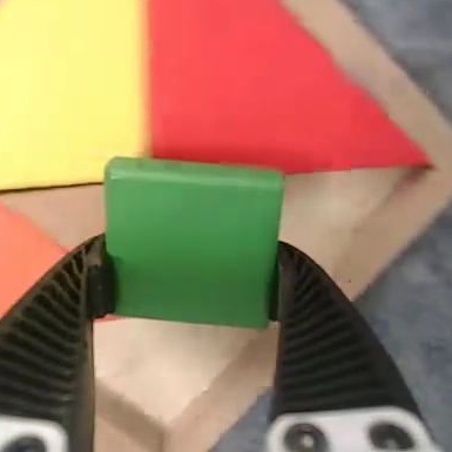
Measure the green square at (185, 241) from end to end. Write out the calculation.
Actual size: about 3.5 cm
Endpoints: (106, 235), (277, 249)
Size in the image = sqrt((277 - 106)^2 + (249 - 235)^2) = 172 px
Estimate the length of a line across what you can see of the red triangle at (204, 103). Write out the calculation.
Actual size: about 4.4 cm
Endpoints: (152, 152), (295, 19)
Size in the image = sqrt((295 - 152)^2 + (152 - 19)^2) = 195 px
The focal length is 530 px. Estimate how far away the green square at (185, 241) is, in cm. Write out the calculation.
Distance = focal length * actual size / size in the image = 530 * 3.5 / 172 = 10.8 cm
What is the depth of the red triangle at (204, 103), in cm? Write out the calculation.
Distance = focal length * actual size / size in the image = 530 * 4.4 / 195 = 12.0 cm
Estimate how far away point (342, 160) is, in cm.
12.8
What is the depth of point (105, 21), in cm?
11.6
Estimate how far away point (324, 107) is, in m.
0.12
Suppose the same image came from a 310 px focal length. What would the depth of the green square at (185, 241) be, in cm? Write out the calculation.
Distance = focal length * actual size / size in the image = 310 * 3.5 / 172 = 6.3 cm
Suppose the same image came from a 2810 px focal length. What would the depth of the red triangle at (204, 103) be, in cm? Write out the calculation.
Distance = focal length * actual size / size in the image = 2810 * 4.4 / 195 = 63.4 cm
